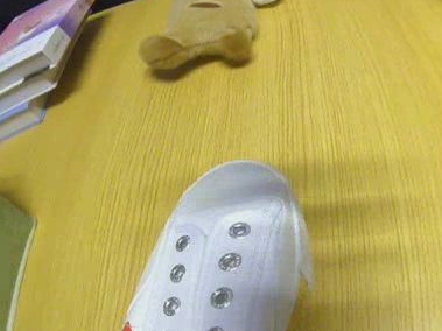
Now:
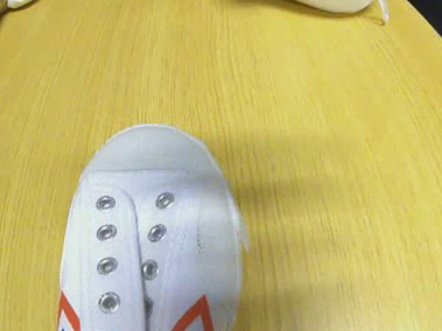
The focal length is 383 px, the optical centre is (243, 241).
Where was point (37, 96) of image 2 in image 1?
[377, 101]
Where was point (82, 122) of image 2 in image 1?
out of view
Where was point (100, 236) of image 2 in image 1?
out of view
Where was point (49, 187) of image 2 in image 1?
out of view
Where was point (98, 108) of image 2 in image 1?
out of view
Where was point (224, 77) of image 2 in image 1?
out of view
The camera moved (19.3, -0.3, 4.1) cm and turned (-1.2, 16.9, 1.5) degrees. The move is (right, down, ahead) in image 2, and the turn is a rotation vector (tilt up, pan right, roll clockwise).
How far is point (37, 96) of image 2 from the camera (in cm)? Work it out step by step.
Same point in image 1: (377, 101)
Lens distortion: too large to triangulate
Estimated depth ≈ 26.7 cm
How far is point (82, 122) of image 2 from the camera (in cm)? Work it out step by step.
Same point in image 1: out of view, so can't triangulate
Estimated depth ≈ 25.2 cm
